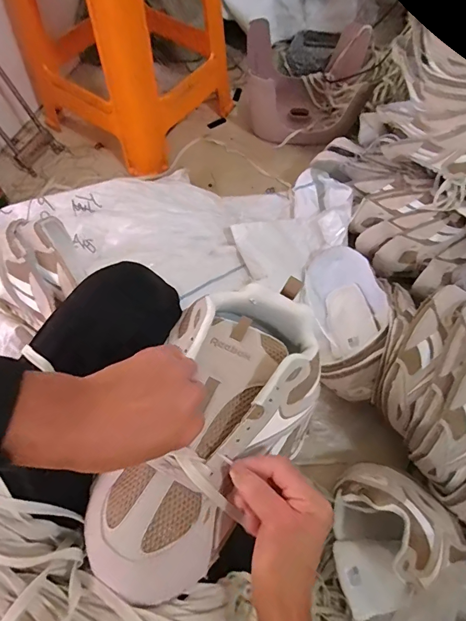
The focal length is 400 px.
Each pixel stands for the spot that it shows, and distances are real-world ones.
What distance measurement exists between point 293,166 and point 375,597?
898mm

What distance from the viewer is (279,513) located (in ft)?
0.89

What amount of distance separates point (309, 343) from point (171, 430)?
0.18m

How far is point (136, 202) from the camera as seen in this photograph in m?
0.78

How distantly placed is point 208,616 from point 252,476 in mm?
109

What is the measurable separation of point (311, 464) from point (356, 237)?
0.46 metres

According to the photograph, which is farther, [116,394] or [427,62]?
[427,62]

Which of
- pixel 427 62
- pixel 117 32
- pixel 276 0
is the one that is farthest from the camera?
pixel 276 0

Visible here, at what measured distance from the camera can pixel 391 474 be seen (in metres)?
0.60

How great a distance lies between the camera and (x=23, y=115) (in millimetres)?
1050

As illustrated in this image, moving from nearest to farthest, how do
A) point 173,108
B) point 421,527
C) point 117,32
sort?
point 421,527 → point 117,32 → point 173,108

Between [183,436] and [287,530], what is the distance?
0.10 m

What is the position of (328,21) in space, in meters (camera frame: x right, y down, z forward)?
(0.286, -0.864, 1.179)

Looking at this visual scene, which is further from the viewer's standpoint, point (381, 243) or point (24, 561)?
point (381, 243)

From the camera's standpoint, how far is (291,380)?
1.080 ft

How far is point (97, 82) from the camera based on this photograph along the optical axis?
1.12 meters

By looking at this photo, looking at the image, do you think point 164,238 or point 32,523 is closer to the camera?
point 32,523

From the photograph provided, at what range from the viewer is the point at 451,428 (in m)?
0.51

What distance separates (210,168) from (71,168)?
346 millimetres

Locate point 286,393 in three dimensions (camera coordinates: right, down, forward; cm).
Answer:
(4.4, 6.9, 32.8)

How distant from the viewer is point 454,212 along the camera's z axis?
28.91 inches

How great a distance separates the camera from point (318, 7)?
1163 mm

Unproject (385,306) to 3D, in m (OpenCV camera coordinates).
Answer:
(0.258, -0.007, 0.667)
